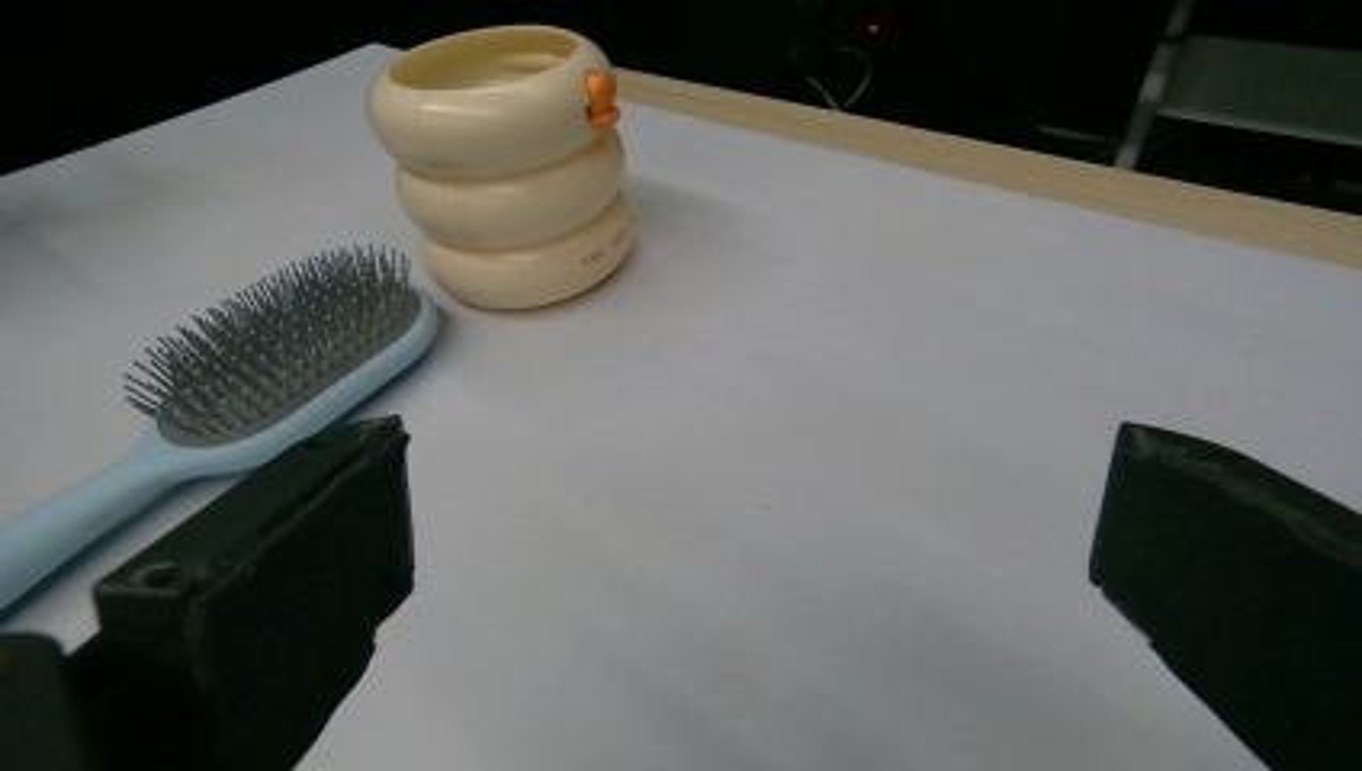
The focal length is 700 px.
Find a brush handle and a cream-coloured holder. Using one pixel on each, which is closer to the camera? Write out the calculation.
Brush handle: pixel (49, 534), depth ~ 23.1 cm
Cream-coloured holder: pixel (493, 114), depth ~ 26.1 cm
Compare the depths: 23.1 < 26.1
Closer to the camera: brush handle
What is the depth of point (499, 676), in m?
0.196
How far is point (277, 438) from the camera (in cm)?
25.2
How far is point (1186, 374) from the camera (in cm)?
25.2
